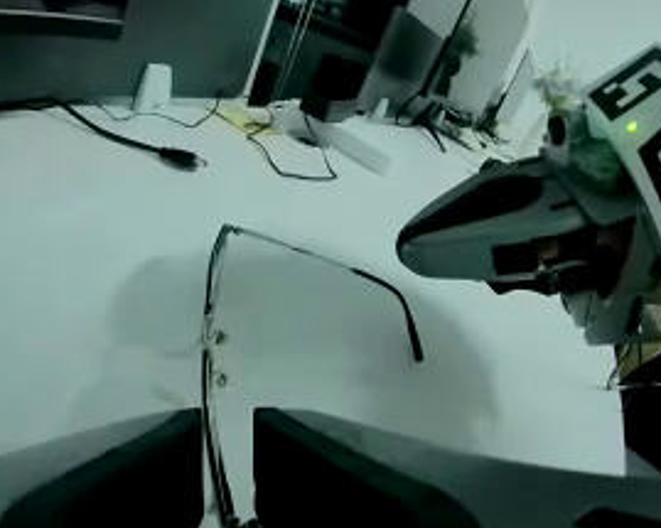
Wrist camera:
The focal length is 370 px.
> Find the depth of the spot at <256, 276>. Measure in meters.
0.254
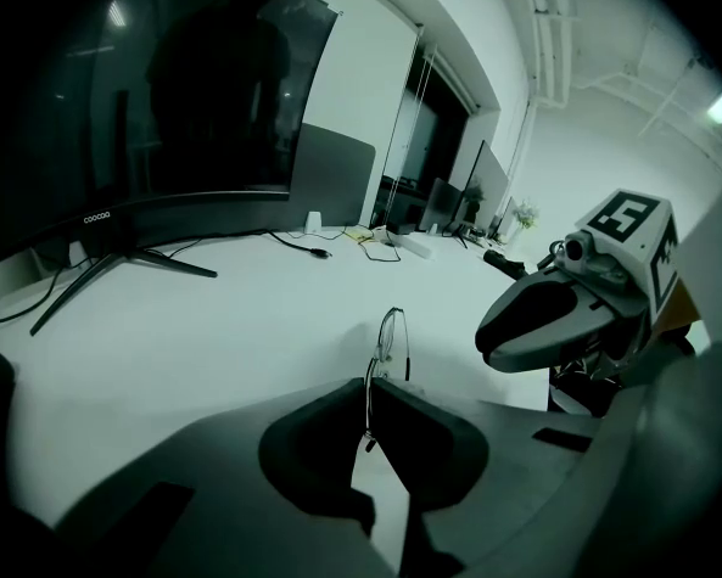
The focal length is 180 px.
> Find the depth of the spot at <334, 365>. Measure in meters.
0.184
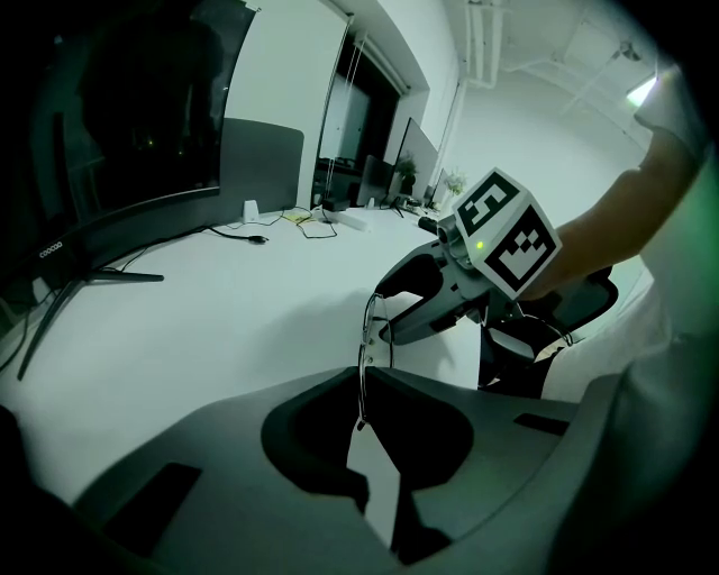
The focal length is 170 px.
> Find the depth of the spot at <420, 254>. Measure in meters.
0.214
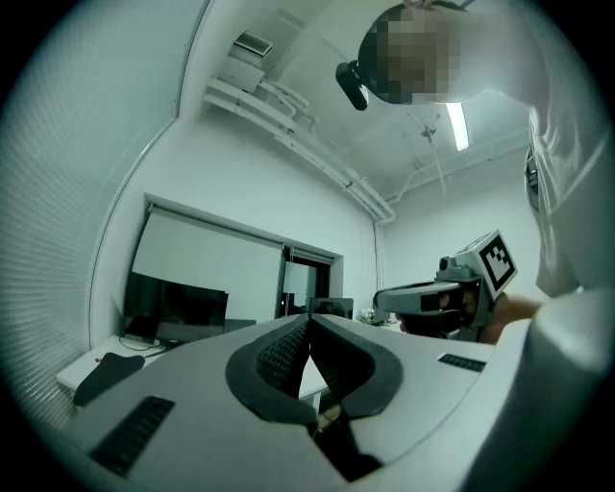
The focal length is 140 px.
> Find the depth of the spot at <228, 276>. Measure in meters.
1.210
